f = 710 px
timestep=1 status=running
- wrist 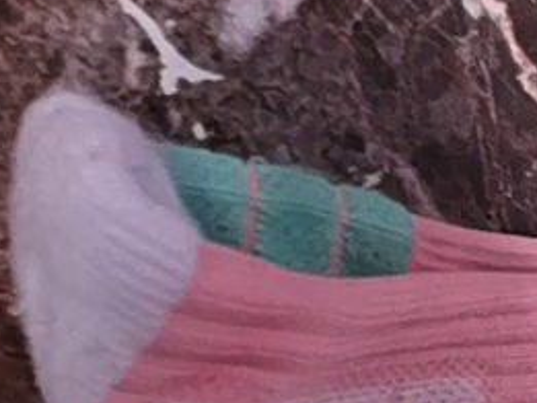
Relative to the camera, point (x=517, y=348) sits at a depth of 10.0 cm.
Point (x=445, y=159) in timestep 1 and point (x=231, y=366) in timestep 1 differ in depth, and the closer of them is point (x=231, y=366) in timestep 1.
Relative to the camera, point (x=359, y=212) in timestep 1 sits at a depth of 9.8 cm.
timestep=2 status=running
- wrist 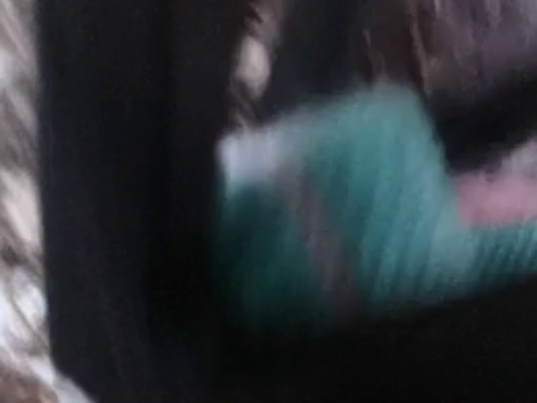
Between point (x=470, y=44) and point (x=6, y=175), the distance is 6.7 cm.
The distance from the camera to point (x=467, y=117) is 7.9 cm.
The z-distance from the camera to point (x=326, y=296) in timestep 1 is 8.2 cm.
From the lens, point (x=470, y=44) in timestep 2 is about 10.1 cm away.
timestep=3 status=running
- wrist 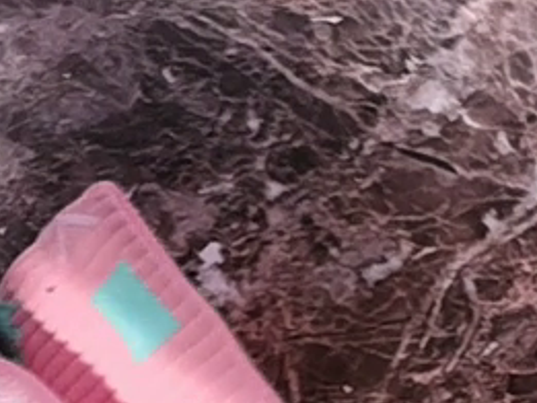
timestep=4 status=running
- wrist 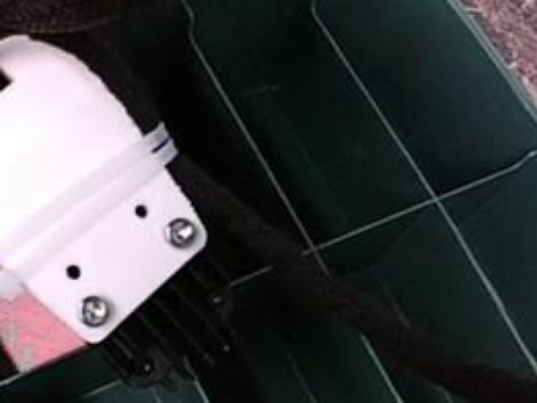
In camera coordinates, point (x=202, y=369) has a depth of 15.6 cm.
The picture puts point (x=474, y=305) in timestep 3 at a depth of 18.0 cm.
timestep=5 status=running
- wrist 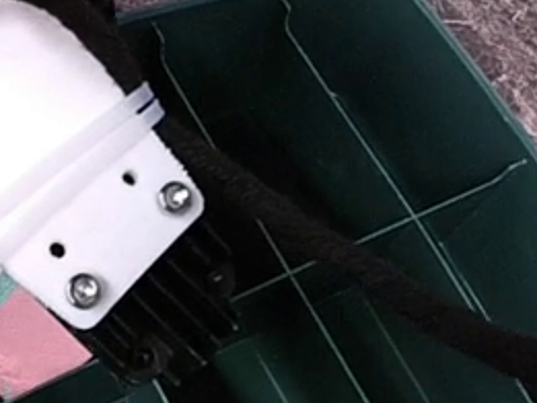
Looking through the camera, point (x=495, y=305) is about 30.9 cm away.
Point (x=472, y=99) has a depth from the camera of 30.1 cm.
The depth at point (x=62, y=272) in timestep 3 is 16.9 cm.
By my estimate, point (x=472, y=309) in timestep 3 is 18.0 cm from the camera.
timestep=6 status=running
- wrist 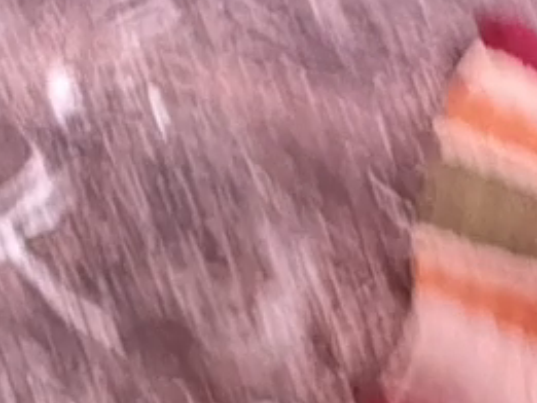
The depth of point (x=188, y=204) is 20.7 cm.
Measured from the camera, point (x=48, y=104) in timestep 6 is 20.9 cm away.
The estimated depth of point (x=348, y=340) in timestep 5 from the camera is 30.5 cm.
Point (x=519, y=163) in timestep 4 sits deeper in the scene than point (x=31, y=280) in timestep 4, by 15.2 cm.
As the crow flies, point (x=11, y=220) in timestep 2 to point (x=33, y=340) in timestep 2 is 1.5 cm.
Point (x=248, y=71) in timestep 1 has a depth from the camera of 10.0 cm.
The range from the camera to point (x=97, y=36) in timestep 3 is 22.2 cm.
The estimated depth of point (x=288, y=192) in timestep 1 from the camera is 9.3 cm.
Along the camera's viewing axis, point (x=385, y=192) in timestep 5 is 28.0 cm out.
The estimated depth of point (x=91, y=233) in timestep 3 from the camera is 17.0 cm.
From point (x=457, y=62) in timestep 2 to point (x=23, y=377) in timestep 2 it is 7.5 cm.
